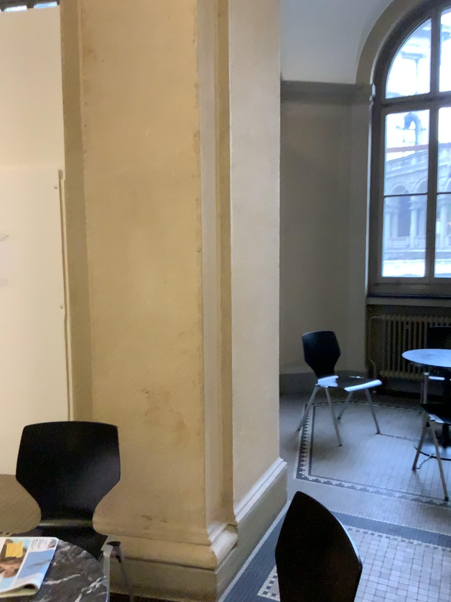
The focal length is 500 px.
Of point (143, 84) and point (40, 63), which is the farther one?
point (40, 63)

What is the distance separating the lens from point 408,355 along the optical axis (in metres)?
3.70

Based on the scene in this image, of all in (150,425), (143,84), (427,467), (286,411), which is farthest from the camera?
(286,411)

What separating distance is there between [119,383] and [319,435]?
89.8 inches

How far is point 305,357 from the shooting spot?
174 inches

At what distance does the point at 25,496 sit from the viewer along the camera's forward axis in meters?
3.21

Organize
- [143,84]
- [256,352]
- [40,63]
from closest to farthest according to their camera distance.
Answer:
[143,84], [256,352], [40,63]

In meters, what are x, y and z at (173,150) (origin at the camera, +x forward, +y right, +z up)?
(2.16, -0.23, 0.64)

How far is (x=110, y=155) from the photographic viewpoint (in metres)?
2.22

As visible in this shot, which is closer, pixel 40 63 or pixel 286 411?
pixel 40 63

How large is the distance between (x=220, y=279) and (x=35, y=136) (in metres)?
1.84

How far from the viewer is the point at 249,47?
2.49 metres

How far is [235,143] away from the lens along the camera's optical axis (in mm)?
2359

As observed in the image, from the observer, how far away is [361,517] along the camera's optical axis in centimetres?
288

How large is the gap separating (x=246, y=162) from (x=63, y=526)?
1827mm

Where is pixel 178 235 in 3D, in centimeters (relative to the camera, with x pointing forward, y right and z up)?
(219, -21, 28)

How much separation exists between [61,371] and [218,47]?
226 cm

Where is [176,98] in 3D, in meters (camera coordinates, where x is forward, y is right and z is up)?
(2.14, -0.21, 0.85)

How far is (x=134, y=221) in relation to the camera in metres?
2.23

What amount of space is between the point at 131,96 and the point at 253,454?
6.20ft

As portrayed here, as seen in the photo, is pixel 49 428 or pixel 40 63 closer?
pixel 49 428

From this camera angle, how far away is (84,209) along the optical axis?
229cm

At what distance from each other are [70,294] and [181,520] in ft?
3.89
